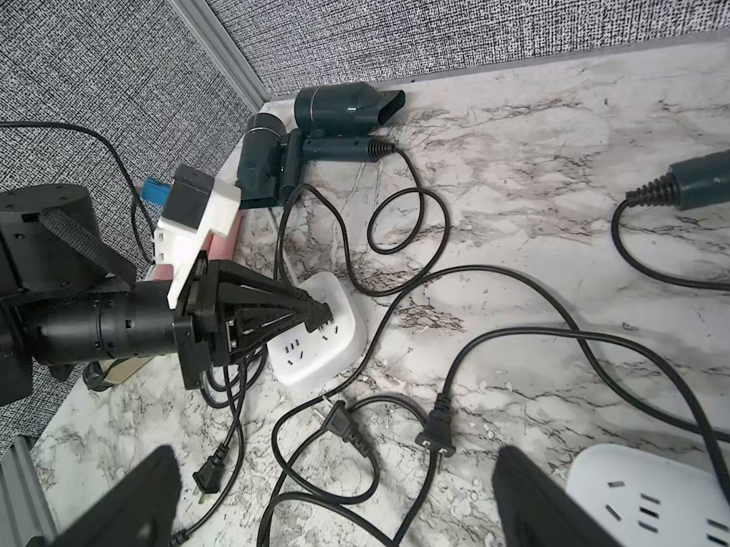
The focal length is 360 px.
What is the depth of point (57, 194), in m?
0.245
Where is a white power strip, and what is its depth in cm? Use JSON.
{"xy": [314, 355], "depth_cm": 34.5}
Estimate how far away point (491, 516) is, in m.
0.244
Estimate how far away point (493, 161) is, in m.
0.393
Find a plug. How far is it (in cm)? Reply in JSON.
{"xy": [435, 438], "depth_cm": 26.5}
